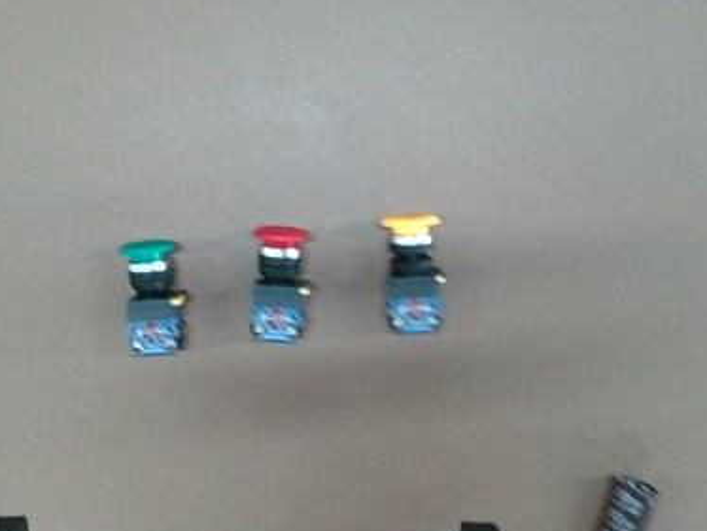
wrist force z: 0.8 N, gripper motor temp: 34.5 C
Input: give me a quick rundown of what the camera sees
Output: Three push buttons with green, red and yellow-orange caps are laid out in a row on a plain grey-brown surface, each with a blue-patterned lower part. A dark cylinder with light printing sits at the lower right, partly cut off. Two small black shapes, likely the gripper tips, poke in along the bottom edge.
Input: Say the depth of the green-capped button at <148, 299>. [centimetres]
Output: 49.6
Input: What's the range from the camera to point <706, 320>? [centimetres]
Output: 53.4
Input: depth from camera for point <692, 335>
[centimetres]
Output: 53.5
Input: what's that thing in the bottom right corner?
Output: Dark cylinder with light printing
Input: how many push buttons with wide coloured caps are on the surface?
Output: There are three.
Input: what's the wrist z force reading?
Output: 0.8 N
